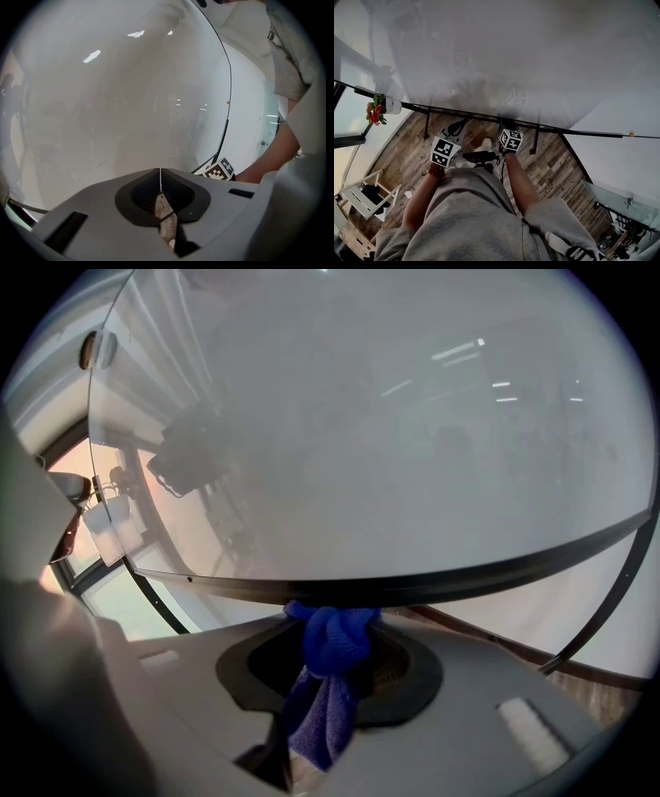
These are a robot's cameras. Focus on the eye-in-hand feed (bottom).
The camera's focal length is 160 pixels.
How far does the camera sit from the spot at pixel (351, 644), in millimeters? I'd say 75 millimeters.
Report the depth value at the spot at pixel (218, 623). In millimeters, please. Estimated at 579 millimeters.
Tell me how far into the scene the spot at pixel (432, 598) sits, measured from the camera. In millimeters, please. The depth is 85 millimeters.
